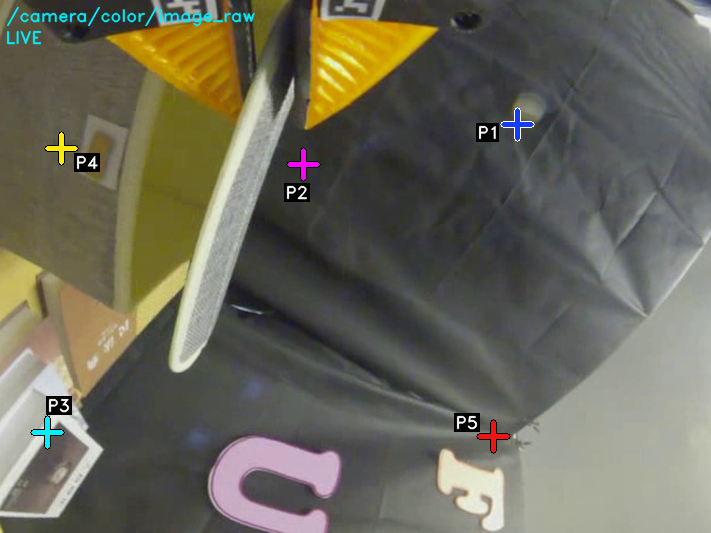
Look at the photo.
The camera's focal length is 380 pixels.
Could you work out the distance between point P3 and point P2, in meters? Close to 0.820 m.
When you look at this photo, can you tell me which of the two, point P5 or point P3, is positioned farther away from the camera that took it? Point P5 sits farther back.
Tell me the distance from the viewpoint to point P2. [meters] Looks like 0.897 m.
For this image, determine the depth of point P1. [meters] The camera is 0.815 m from point P1.
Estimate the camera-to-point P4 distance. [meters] About 0.153 m.
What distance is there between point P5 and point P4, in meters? Estimated: 1.687 m.
